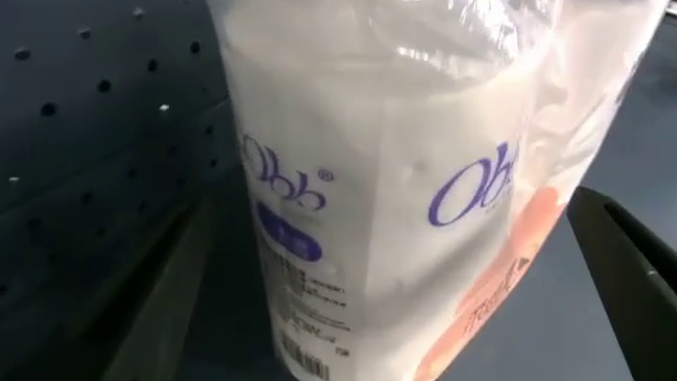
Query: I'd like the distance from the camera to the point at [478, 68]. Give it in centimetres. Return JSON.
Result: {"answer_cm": 9.6}
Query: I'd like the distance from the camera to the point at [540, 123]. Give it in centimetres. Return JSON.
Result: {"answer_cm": 13.6}
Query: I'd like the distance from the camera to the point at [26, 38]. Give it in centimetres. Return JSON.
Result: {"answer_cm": 19.3}
